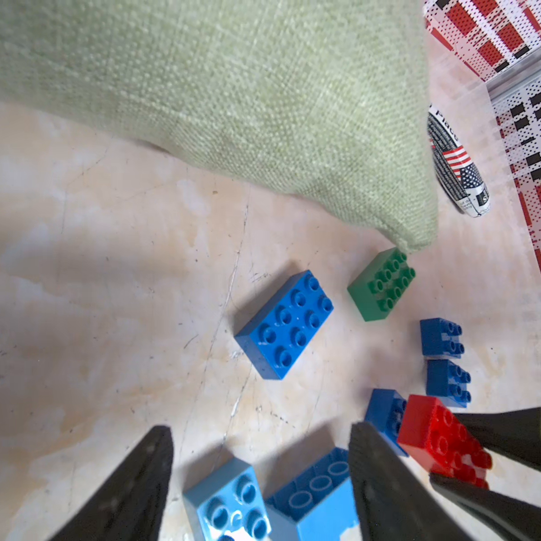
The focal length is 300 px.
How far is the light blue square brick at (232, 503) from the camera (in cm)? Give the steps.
Real size ≈ 3.3 cm
Edges: (193, 514), (262, 496)
Size in the image = √((262 − 193)² + (514 − 496)²) = 71 px
Depth = focal length × real size ÷ size in the image = 300 × 3.3 ÷ 71 = 13.9 cm
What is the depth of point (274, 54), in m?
0.094
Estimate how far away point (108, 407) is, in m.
0.141
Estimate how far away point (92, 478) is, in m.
0.132
